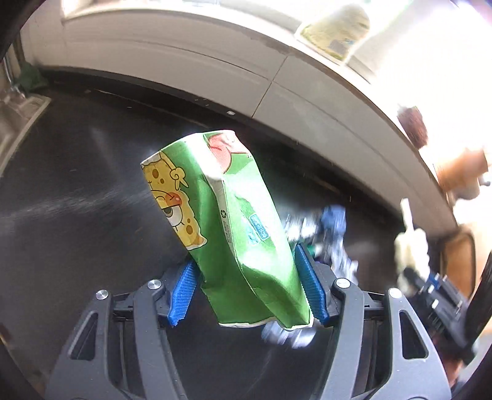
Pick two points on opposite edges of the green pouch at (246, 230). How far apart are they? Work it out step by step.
Physical span ≈ 4.9 cm
Edges: (192, 255), (278, 217)
Apparent span = √((278 - 192)² + (255 - 217)²) = 94 px
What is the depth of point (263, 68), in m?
0.186
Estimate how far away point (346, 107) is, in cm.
19.7
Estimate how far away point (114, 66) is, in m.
0.198
